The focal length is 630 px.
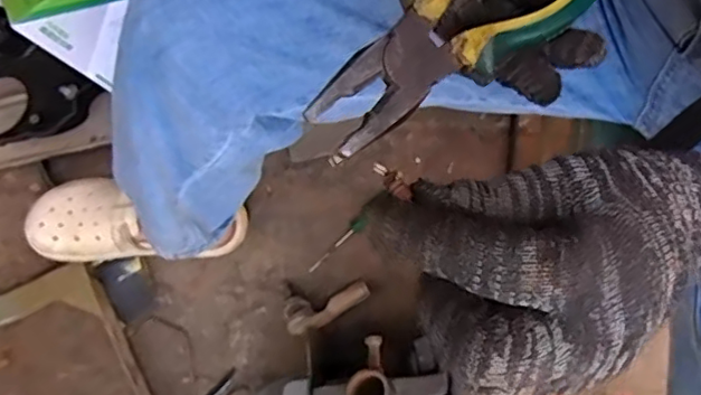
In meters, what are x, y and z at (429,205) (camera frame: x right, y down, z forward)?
(0.028, 0.002, 0.218)

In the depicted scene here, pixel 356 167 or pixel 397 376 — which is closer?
pixel 397 376

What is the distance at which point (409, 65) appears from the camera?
270 millimetres

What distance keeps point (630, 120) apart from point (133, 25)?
1.304 ft

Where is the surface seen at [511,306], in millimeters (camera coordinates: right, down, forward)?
(54, 36, 207)

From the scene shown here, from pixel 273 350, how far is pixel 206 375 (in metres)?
0.089

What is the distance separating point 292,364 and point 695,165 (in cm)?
73.3

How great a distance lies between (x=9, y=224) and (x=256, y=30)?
0.665 metres

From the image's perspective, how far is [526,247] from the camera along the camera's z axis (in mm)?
201

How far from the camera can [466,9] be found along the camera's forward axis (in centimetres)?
29.3

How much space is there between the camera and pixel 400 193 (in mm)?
227

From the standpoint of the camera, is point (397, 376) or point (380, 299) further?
point (380, 299)

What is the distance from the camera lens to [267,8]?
0.480 metres

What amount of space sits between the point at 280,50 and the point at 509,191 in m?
0.312

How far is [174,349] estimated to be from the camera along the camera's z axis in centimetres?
92.5

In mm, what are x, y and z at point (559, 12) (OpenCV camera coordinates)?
(99, -88, 280)

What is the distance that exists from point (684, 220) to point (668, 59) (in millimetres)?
243

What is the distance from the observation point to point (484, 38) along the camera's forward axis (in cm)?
27.2

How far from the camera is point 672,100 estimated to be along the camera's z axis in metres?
0.426

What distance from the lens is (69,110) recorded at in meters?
0.937
